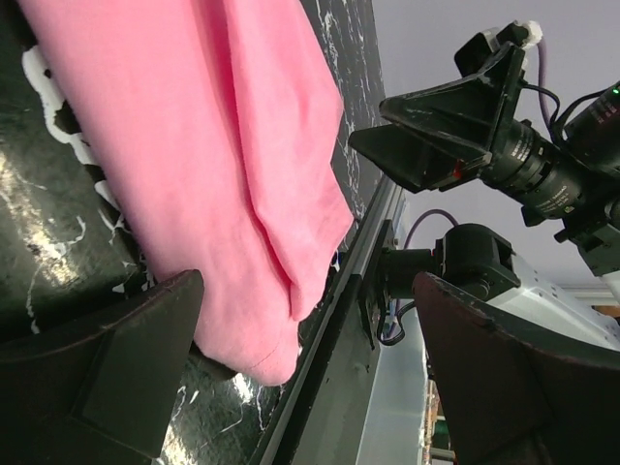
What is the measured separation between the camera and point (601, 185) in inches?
12.70

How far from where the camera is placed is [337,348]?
0.333 m

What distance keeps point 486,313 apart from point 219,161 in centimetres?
12.8

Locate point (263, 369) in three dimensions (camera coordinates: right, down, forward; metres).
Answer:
(-0.023, 0.064, 0.181)

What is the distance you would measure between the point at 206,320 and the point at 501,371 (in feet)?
0.366

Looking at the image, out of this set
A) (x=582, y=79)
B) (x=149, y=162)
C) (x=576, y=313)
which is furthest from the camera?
(x=582, y=79)

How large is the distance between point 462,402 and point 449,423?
0.040 feet

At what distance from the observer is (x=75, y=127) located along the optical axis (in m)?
0.118

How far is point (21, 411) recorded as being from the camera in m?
0.060

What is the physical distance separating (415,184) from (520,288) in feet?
0.593

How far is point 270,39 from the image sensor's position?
220 millimetres

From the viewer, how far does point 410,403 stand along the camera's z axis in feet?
2.231

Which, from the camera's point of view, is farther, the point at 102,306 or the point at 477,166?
the point at 477,166

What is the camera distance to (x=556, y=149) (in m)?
0.318

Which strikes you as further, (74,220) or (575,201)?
(575,201)

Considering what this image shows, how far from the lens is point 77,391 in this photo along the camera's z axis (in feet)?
0.241

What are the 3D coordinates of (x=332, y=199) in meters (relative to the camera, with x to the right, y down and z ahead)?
(0.017, -0.030, 0.310)

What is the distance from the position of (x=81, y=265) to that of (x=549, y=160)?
34.1 centimetres

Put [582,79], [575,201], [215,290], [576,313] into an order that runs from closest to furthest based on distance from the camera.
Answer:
[215,290], [575,201], [576,313], [582,79]

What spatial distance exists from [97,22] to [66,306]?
8.9 cm

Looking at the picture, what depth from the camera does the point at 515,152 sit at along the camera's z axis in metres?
0.305

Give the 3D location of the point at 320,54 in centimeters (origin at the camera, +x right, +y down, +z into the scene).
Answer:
(0.6, -12.9, 26.6)

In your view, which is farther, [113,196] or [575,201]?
[575,201]
